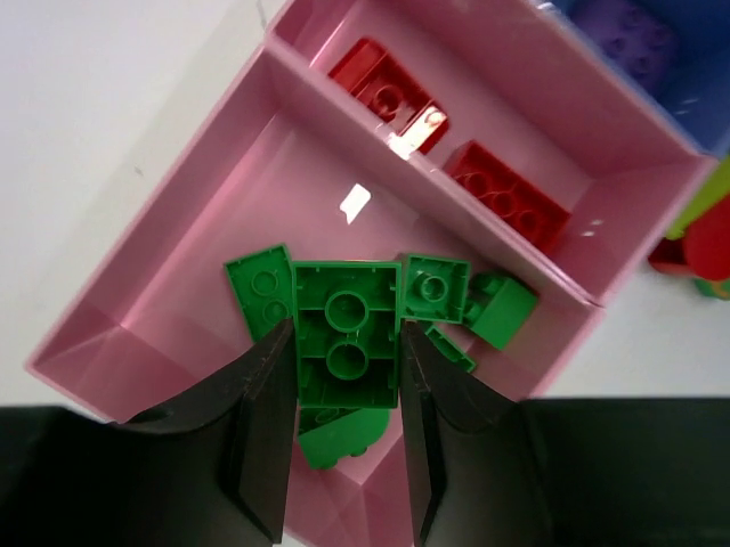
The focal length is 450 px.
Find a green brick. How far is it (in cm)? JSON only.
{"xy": [435, 293], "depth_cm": 22.1}
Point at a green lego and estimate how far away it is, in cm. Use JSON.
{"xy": [348, 313], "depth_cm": 13.3}
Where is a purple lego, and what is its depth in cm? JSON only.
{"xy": [630, 34], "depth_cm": 21.8}
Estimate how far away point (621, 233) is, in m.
0.19
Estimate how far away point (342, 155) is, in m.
0.23
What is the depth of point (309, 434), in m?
0.21
